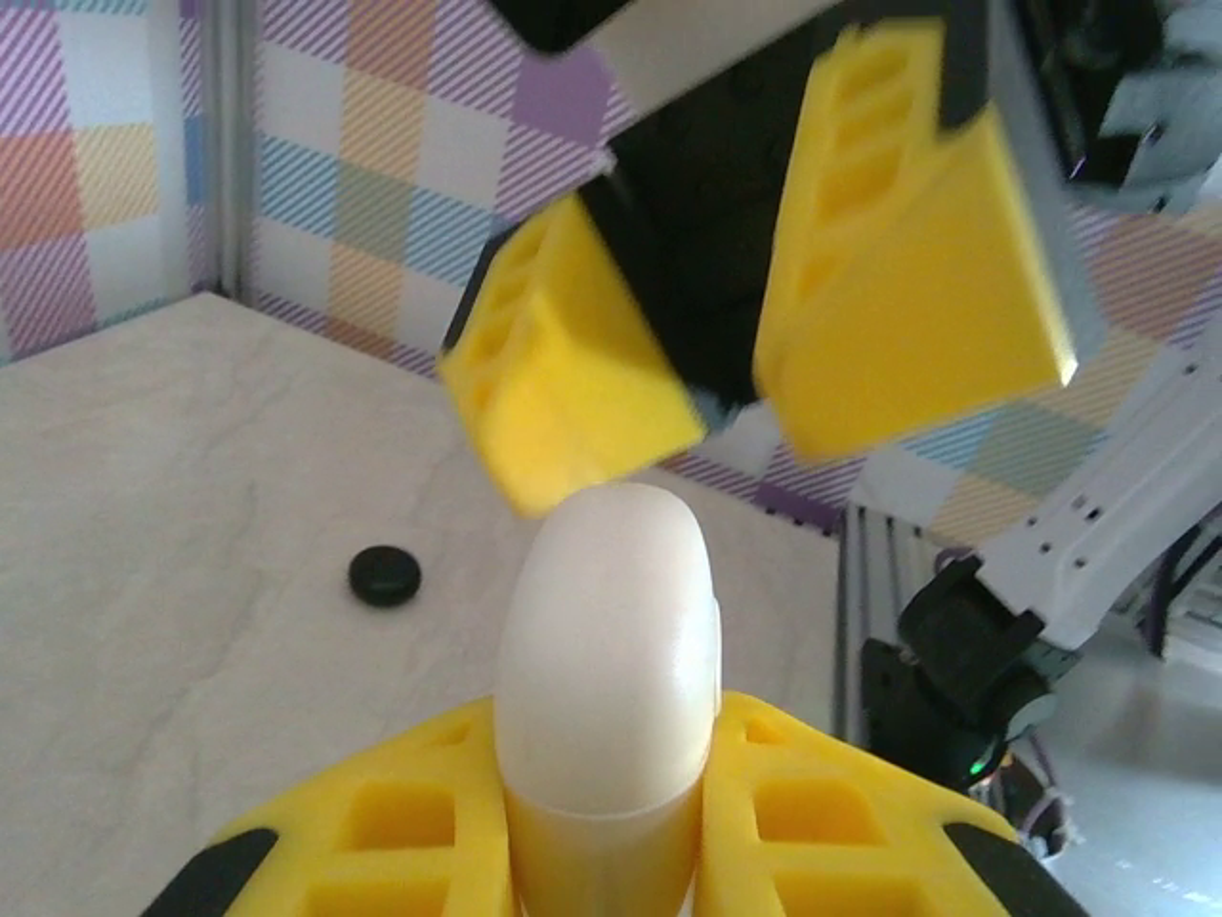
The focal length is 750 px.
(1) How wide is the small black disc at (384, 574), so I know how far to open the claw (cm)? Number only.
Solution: 4.7
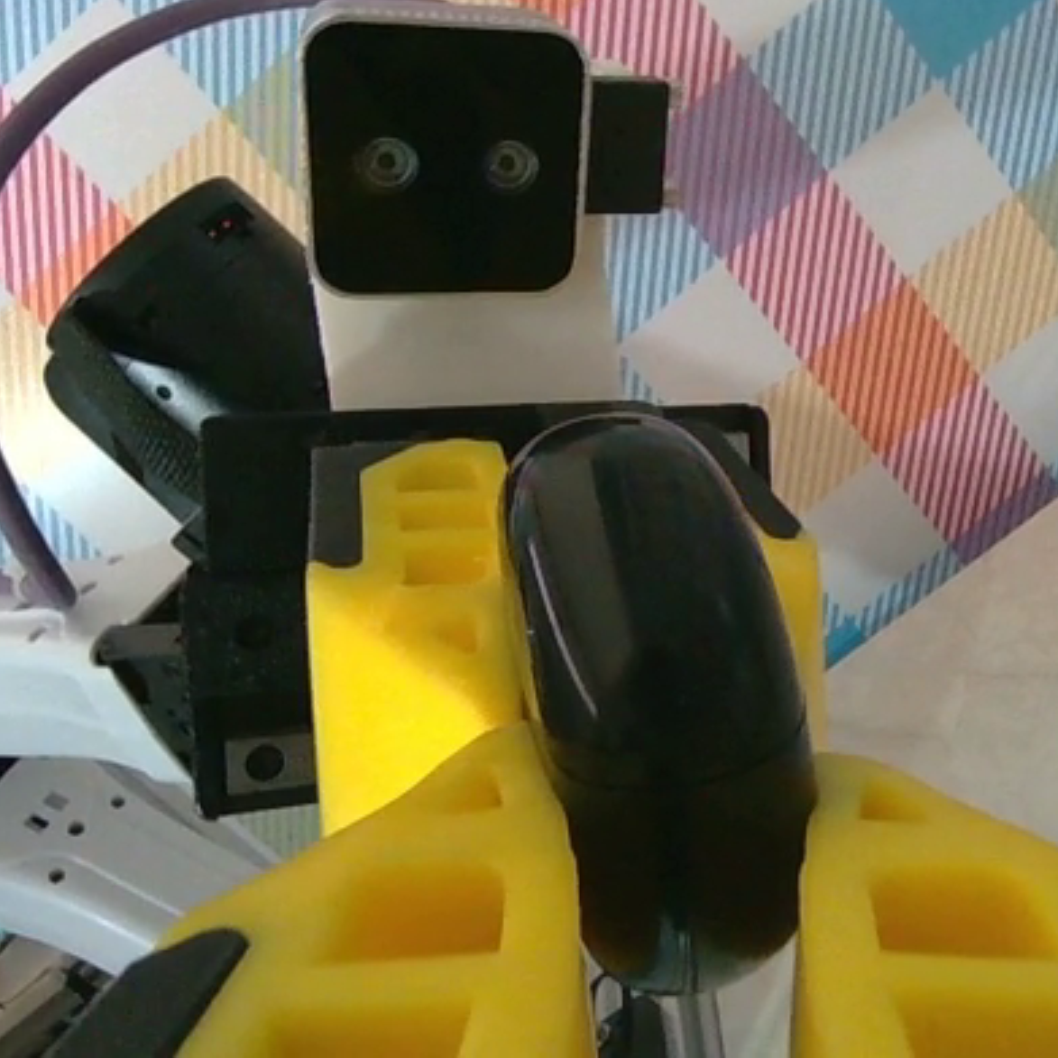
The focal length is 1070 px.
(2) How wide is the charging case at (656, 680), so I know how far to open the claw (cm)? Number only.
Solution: 1.9
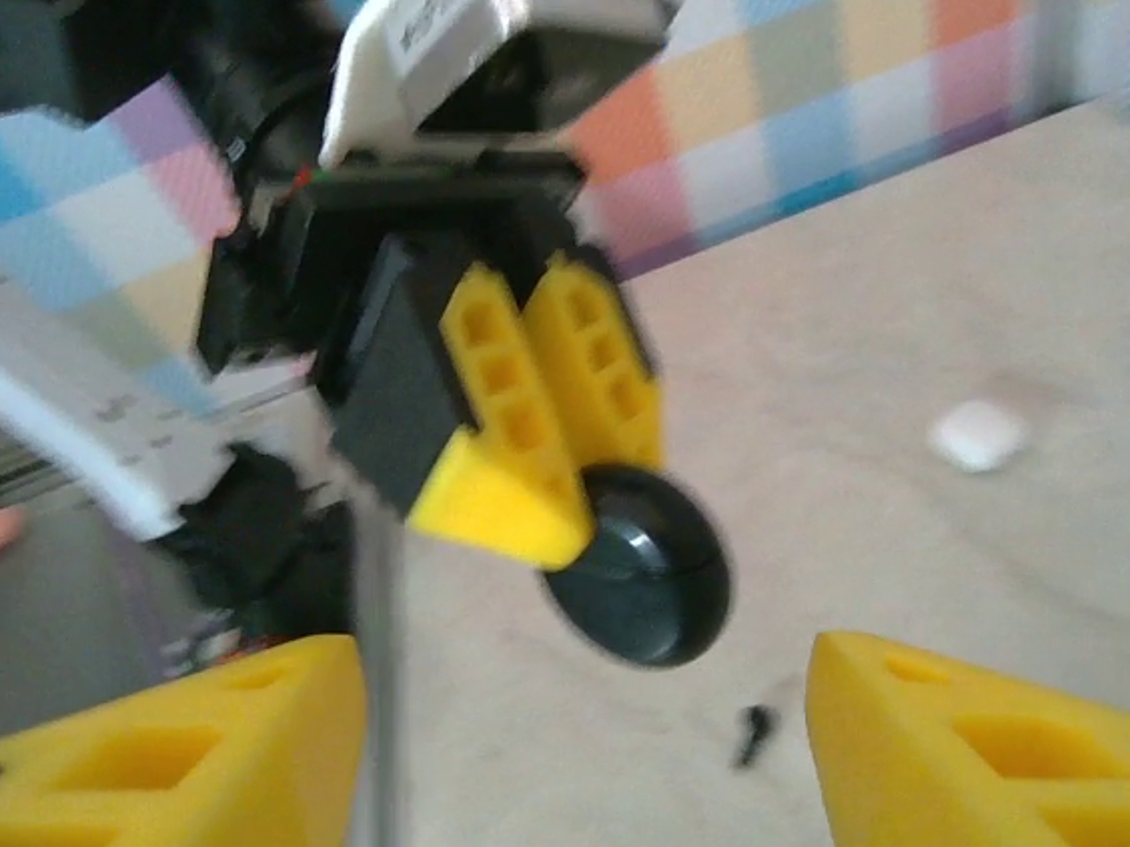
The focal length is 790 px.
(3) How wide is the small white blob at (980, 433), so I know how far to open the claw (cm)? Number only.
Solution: 5.0
